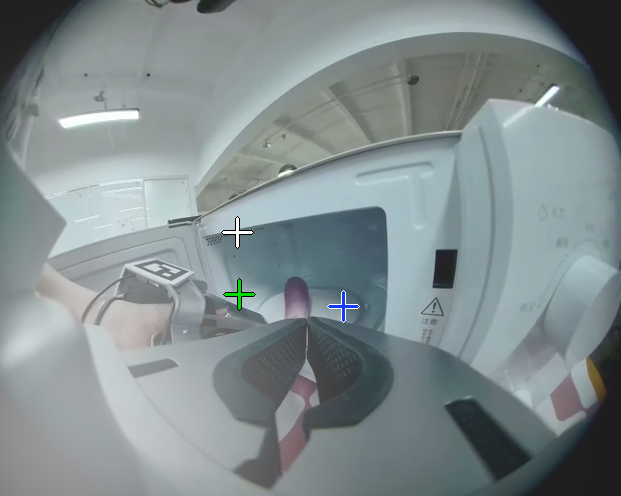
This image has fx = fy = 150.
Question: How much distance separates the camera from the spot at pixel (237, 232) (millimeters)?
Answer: 286 mm.

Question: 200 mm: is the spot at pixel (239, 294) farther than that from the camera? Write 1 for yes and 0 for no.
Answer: 1

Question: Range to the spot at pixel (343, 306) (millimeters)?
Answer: 261 mm.

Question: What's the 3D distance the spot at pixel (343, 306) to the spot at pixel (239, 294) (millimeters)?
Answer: 218 mm.

